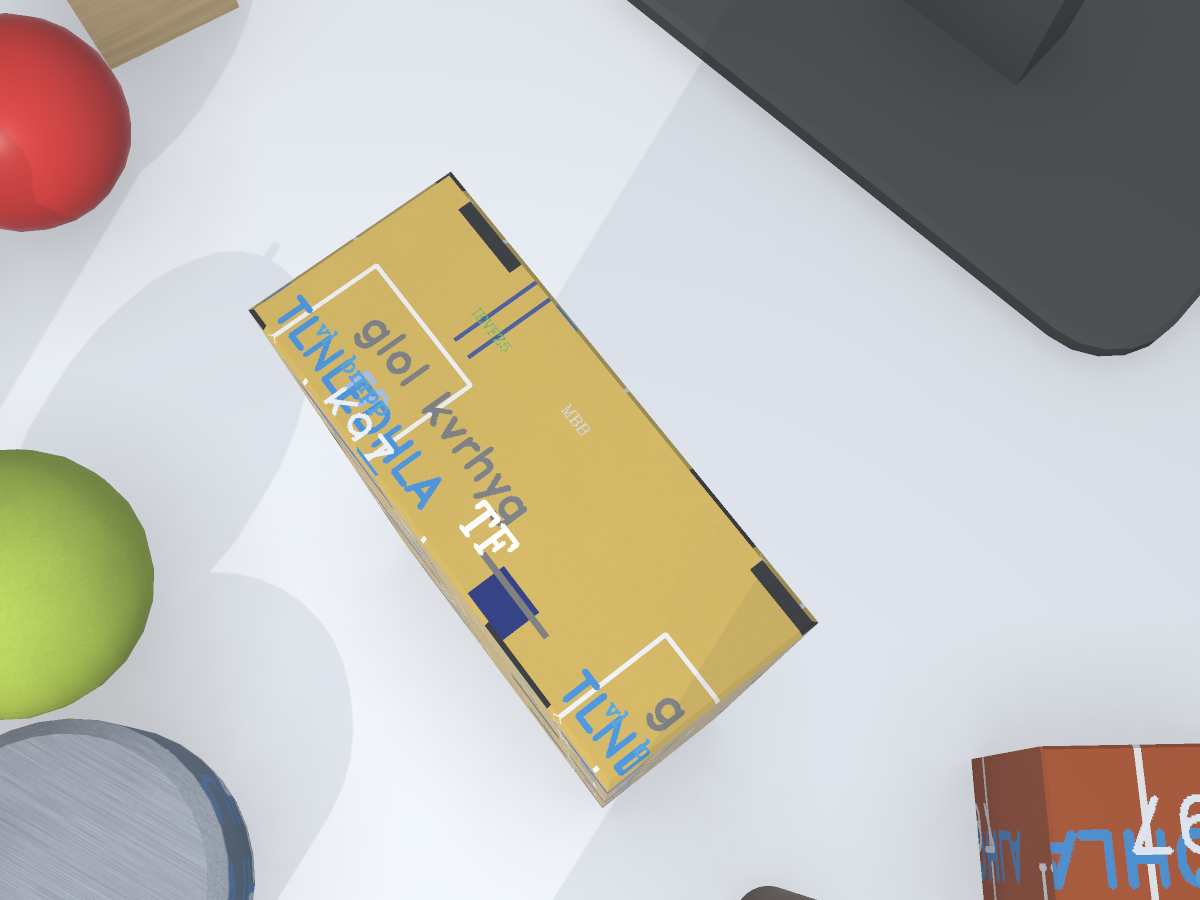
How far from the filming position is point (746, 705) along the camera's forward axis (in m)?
0.38

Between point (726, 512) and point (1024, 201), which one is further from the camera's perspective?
point (1024, 201)

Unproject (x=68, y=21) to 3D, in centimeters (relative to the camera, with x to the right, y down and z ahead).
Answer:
(-17.0, -13.7, 43.5)

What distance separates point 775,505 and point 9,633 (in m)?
0.20

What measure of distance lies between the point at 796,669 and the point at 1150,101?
0.21 m

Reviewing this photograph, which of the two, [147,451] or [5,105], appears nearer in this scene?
[5,105]

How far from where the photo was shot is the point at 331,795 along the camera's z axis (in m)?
0.37

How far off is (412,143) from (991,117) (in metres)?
0.18

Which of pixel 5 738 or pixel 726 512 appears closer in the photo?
pixel 726 512

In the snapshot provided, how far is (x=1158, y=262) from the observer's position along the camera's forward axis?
1.324 ft

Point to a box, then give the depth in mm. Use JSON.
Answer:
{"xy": [532, 486], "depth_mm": 206}

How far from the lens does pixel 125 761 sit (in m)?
0.34

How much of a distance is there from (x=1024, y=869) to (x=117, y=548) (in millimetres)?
237

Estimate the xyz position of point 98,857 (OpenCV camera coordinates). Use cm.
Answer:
(-12.3, 10.0, 33.3)

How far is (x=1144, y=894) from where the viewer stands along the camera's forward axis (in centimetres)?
30.6

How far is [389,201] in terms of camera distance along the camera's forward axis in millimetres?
419

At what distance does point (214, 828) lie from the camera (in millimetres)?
338

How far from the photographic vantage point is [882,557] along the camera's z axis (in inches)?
15.34
